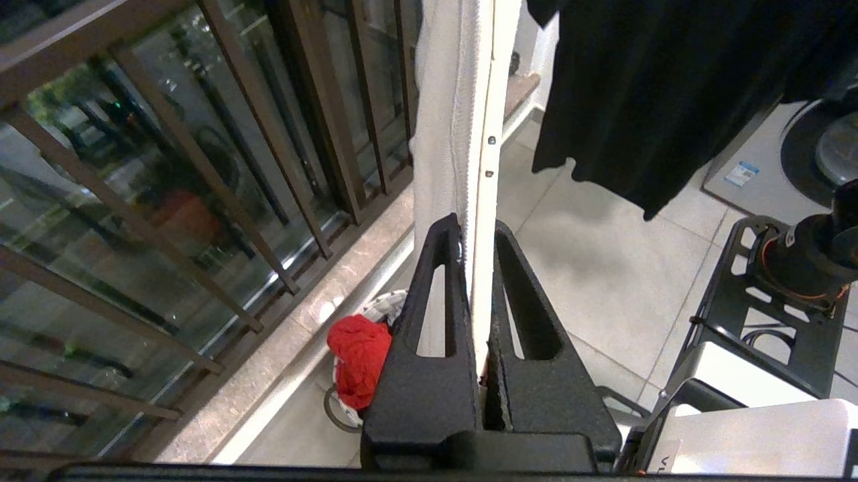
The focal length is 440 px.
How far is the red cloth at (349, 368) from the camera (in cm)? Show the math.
Actual size ≈ 18.7 cm
Endpoints: (340, 397), (366, 318)
Apparent size = sqrt((366 - 340)^2 + (397 - 318)^2) = 83 px
Distance from the camera = focal length * actual size / apparent size = 440 * 18.7 / 83 = 99.1 cm
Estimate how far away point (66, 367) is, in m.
0.703
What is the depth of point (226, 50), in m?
0.632
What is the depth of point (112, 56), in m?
0.517
